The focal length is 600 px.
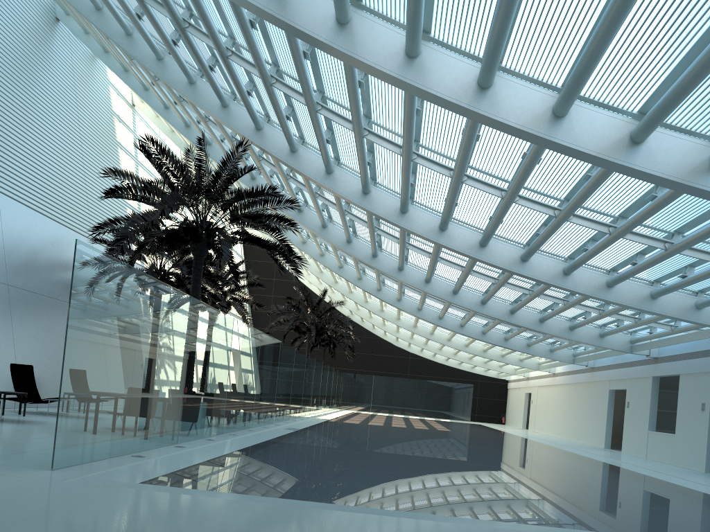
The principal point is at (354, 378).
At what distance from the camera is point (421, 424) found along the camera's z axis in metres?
30.4

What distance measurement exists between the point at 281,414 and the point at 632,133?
50.2ft

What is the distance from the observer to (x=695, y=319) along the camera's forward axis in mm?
12979

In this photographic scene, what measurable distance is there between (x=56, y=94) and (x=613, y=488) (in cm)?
2052

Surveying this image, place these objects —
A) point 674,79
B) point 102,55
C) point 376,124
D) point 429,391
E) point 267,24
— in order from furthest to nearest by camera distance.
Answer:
point 429,391
point 102,55
point 376,124
point 267,24
point 674,79

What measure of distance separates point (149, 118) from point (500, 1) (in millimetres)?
24583

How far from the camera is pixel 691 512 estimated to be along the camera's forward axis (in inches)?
334

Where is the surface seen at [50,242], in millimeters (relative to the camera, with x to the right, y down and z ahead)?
(-9253, -4142, 18355)

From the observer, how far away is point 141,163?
2678cm

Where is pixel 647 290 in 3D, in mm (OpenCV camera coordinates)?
(6331, -1899, 13064)

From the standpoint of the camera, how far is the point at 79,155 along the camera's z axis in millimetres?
20971

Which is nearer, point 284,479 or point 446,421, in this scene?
point 284,479

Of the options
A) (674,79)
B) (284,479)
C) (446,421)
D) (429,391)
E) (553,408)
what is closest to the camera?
(674,79)

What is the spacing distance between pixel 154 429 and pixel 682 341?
13206 mm

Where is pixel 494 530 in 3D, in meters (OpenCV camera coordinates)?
(1.33, 1.46, 5.77)

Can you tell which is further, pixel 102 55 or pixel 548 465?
pixel 102 55

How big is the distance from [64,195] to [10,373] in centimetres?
802

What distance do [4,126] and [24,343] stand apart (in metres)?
6.12

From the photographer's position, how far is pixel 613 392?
2300cm

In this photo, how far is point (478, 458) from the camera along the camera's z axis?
14.0 meters

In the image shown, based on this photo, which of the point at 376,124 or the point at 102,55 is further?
the point at 102,55

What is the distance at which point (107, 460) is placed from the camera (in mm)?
8004

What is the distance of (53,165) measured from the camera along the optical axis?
1911cm
